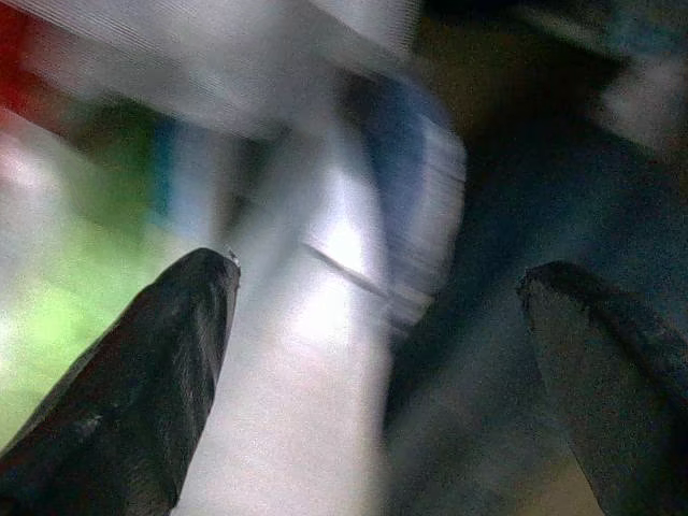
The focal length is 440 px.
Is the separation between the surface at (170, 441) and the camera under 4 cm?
No.

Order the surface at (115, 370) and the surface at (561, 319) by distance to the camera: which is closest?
The surface at (115, 370).

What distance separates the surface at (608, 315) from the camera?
Maybe 7.1 cm.

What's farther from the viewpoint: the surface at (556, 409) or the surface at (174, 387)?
It's the surface at (556, 409).

